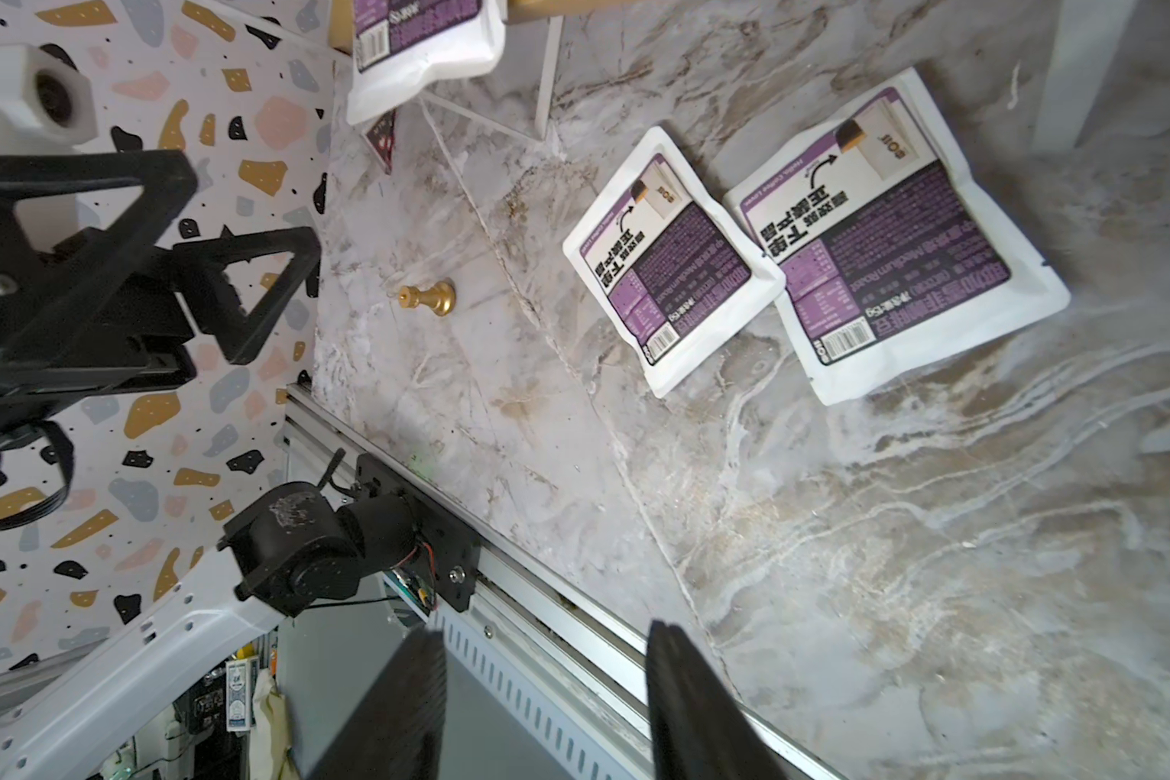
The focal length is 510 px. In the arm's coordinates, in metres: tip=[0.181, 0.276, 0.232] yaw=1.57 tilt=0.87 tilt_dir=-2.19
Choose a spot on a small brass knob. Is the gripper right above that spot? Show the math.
Small brass knob: at (438, 297)
Where the gripper would land: (859, 473)
Offset right in the picture ≈ -0.314 m
Offset up in the picture ≈ 0.100 m
Picture right, in the arm's axes = (cos(yaw), sin(yaw)) = (cos(1.57), sin(1.57)) = (0.001, 1.000)
Picture up, in the arm's axes = (-sin(yaw), cos(yaw)) = (-1.000, 0.001)
Move = offset right × picture right + offset up × picture up = -0.314 × (0.001, 1.000) + 0.100 × (-1.000, 0.001) = (-0.100, -0.314) m
Goal = tip + move = (0.181, 0.276) + (-0.100, -0.314) = (0.081, -0.038) m
Distance to move = √((-0.100)² + (-0.314)²) = 0.330 m
Lined up (within 0.02 m)? 0.330 ≥ 0.02, so no
